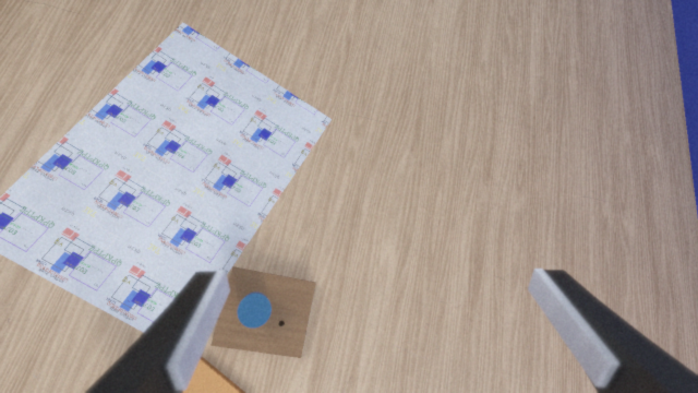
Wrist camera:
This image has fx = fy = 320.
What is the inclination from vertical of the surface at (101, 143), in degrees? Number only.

90

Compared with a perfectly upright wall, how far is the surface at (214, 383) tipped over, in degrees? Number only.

90

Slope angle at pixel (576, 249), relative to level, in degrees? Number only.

0

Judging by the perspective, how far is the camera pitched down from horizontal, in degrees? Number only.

69

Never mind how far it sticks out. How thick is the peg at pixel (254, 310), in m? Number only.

0.03

